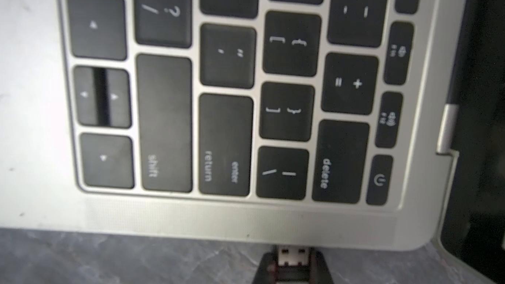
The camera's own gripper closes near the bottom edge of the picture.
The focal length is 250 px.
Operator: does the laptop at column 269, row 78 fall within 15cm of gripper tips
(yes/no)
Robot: yes
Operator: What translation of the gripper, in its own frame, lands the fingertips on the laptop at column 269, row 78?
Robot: left by 0.6cm, up by 6.8cm, forward by 0.8cm
